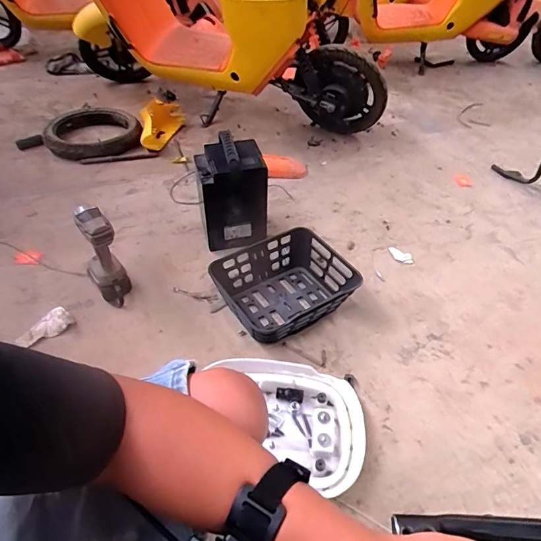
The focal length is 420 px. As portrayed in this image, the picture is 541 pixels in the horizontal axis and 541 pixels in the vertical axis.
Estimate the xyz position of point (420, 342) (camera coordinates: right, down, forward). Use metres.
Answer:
(0.384, 0.183, 1.082)

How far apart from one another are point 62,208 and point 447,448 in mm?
1271

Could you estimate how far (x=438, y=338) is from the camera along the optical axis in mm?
1092

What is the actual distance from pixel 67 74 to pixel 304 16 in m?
1.193

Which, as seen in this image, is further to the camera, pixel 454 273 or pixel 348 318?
pixel 454 273

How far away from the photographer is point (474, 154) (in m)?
1.887

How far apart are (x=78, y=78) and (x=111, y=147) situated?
69.0cm

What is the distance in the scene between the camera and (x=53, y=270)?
3.925 ft

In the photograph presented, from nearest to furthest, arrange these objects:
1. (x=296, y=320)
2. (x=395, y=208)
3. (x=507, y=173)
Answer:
(x=296, y=320) < (x=395, y=208) < (x=507, y=173)

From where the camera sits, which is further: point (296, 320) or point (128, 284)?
point (128, 284)

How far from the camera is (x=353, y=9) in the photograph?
8.007 ft

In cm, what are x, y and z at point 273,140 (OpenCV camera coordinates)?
(1.3, -55.9, 182.1)

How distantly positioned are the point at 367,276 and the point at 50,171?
1155 millimetres

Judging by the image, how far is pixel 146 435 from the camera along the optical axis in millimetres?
324

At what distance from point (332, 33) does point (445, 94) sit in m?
0.733

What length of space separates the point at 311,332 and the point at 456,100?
6.287 feet

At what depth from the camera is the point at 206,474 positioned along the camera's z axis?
31.1 centimetres

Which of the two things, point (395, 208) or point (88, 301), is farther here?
point (395, 208)

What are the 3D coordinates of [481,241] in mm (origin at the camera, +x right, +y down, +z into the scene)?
(712, -97, 1427)

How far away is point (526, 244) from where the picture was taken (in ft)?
4.651

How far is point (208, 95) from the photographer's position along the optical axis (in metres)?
1.957

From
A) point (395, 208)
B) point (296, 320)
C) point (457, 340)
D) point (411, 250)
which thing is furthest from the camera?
point (395, 208)

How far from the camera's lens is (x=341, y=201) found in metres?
1.520
